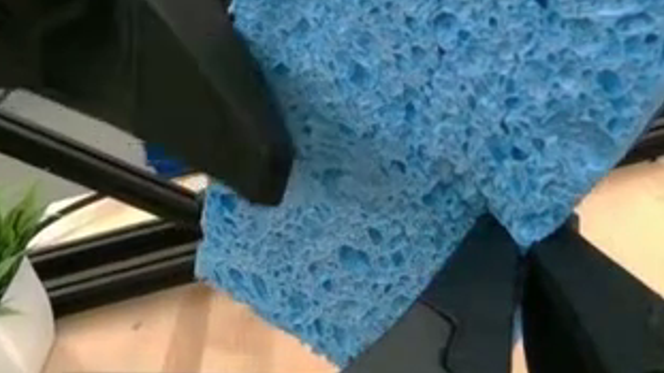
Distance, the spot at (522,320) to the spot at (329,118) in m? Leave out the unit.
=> 0.042
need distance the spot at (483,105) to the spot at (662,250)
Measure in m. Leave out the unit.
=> 0.399
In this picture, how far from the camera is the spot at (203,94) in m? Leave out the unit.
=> 0.107
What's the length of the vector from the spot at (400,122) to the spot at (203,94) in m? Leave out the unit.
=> 0.030
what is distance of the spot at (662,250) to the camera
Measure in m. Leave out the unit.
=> 0.433
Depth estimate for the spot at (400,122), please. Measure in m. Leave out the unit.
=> 0.100
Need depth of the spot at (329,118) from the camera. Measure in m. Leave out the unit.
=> 0.108
